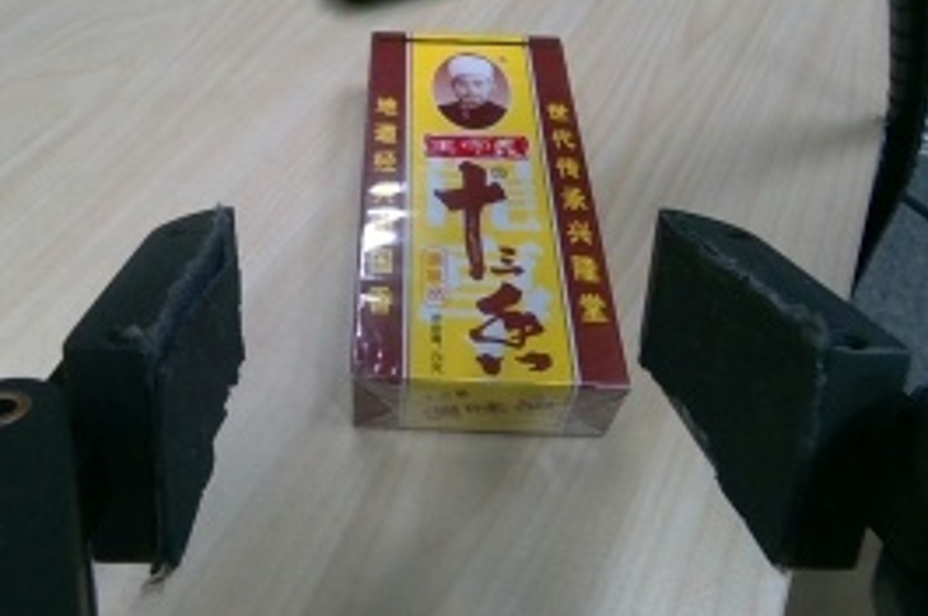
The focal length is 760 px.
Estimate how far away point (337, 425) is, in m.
0.177
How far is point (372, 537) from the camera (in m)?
0.161
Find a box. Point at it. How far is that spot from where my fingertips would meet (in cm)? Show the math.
Where the fingertips would meet: at (443, 267), depth: about 11.4 cm
Box: at (488, 236), depth: about 18.2 cm
Forward = object depth - fingertip depth = 18.2 - 11.4 = 6.8 cm
Right of the fingertips: about 1.7 cm
Down from the fingertips: about -0.3 cm
Total distance = sqrt(forward^2 + right^2 + down^2) = sqrt(6.8^2 + 1.7^2 + (-0.3)^2) = 7.0 cm
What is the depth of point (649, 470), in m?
0.171
